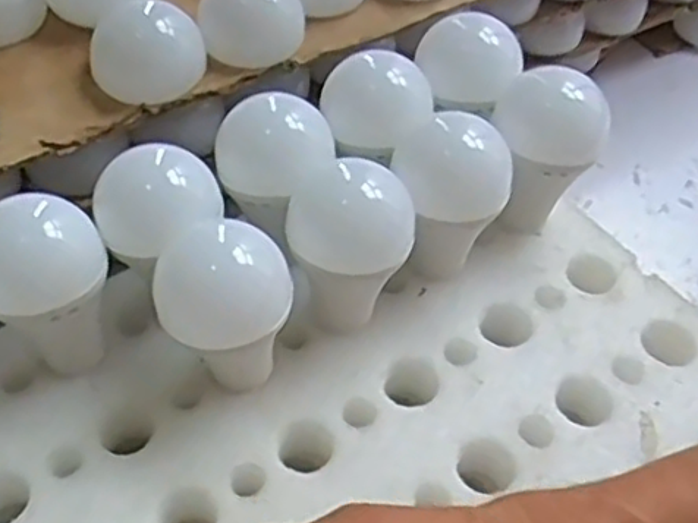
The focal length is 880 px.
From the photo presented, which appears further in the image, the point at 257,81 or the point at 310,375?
the point at 257,81

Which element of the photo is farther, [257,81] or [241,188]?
[257,81]

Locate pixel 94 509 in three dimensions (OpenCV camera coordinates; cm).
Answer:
(-12.5, 12.2, 42.3)

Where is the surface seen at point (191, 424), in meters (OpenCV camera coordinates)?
(-0.083, 0.086, 0.457)

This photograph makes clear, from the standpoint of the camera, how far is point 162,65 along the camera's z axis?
0.51 meters

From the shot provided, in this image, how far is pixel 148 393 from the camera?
0.47m

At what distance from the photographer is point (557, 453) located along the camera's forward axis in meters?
0.46

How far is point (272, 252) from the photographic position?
16.98 inches

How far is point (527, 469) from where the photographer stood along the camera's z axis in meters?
0.45

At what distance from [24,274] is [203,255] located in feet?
0.29

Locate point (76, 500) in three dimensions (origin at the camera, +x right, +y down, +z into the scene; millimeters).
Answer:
(-135, 118, 427)

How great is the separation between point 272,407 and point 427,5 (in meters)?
0.29

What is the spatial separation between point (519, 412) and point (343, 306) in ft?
0.37

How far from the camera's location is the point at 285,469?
0.44 m

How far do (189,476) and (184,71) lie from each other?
23.4 cm

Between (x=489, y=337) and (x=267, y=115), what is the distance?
177 millimetres

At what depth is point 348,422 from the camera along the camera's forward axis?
0.46m

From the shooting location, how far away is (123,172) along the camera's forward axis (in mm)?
458

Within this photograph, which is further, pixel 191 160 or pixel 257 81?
pixel 257 81

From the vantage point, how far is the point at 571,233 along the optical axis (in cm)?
55.8

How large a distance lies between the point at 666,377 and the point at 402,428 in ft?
0.50
